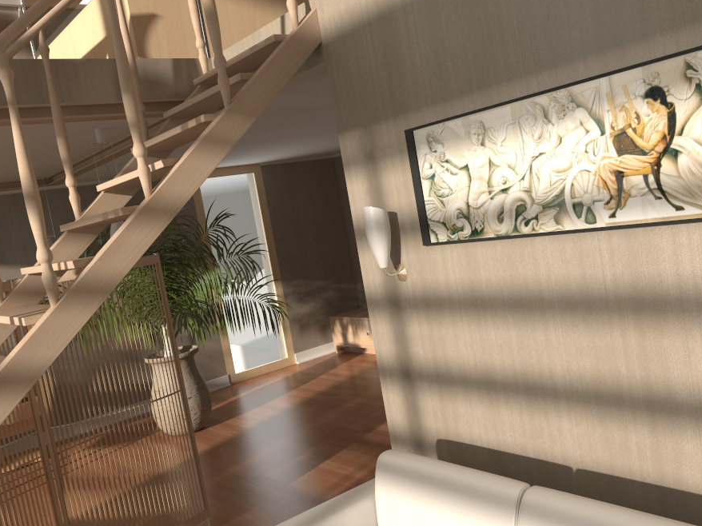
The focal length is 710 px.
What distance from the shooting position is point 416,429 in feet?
10.7

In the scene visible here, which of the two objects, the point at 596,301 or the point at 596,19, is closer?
the point at 596,19

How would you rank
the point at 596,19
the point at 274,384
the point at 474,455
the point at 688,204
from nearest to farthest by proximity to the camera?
the point at 688,204 → the point at 596,19 → the point at 474,455 → the point at 274,384

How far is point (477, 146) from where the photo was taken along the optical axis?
265 cm

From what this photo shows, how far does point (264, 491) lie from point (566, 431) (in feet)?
8.53

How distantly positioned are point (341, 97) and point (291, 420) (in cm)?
360

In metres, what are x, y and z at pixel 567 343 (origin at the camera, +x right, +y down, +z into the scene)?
(0.77, 0.29, 2.50)

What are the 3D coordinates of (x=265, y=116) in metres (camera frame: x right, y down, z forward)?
(-0.56, -0.96, 4.69)

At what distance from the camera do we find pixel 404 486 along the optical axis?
2.65 metres

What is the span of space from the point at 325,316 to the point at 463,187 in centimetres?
613

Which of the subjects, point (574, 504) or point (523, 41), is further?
point (523, 41)

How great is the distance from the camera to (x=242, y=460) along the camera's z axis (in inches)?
209

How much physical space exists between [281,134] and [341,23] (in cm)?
274

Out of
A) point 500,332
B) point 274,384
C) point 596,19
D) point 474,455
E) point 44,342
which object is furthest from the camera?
point 274,384

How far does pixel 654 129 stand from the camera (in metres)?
2.09

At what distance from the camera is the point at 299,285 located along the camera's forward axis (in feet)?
28.0

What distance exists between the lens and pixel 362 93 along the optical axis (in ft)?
10.3

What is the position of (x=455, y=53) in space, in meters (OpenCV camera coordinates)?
(0.39, -0.79, 2.67)

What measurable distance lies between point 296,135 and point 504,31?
12.3 ft

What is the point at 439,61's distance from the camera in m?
2.74

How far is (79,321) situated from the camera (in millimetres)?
2603

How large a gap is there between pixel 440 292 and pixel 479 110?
79 centimetres
